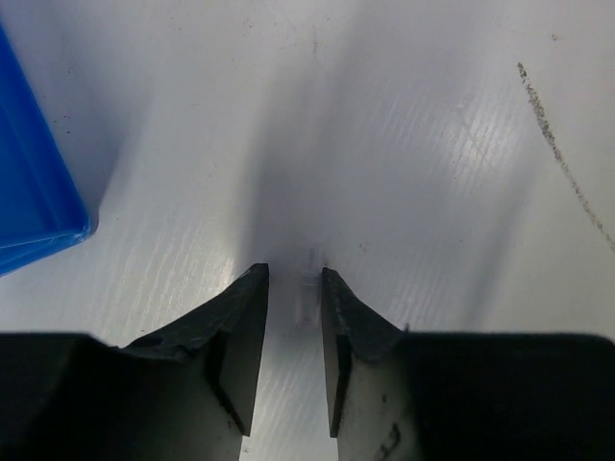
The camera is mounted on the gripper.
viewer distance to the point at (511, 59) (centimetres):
14
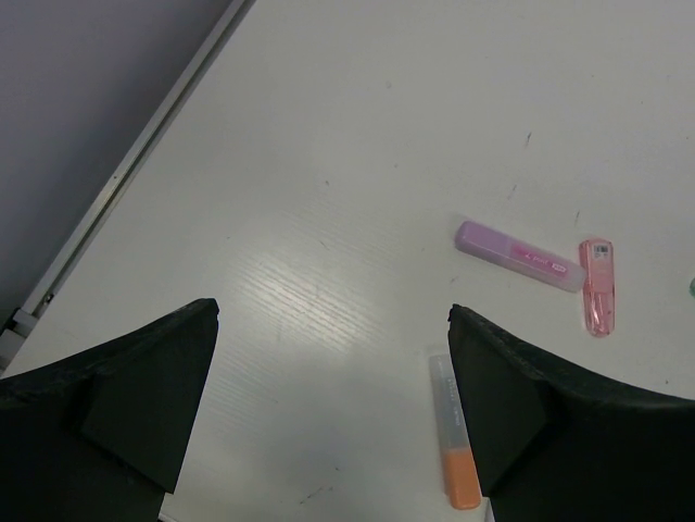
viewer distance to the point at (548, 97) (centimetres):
41
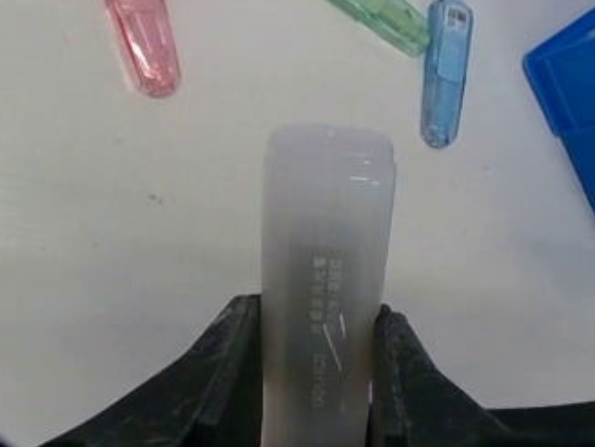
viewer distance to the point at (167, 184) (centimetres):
34
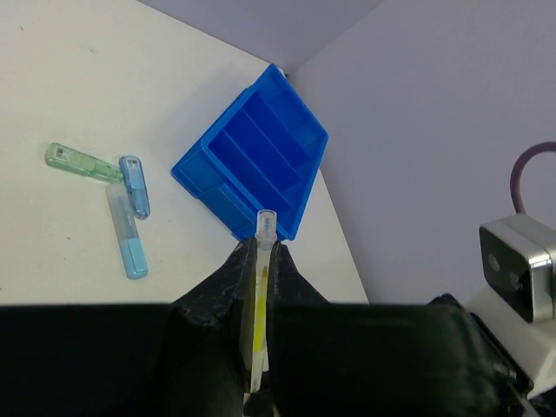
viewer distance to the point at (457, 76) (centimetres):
70
